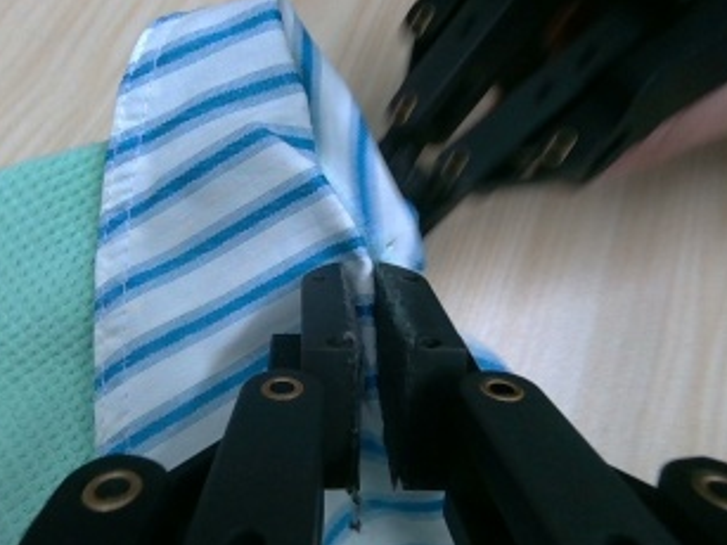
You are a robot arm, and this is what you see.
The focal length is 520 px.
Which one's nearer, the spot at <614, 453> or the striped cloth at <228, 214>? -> The nearer one is the striped cloth at <228, 214>.
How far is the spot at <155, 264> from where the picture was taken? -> Its depth is about 0.092 metres.
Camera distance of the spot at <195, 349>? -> About 0.092 metres from the camera.
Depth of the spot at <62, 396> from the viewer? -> Depth: 0.126 metres.
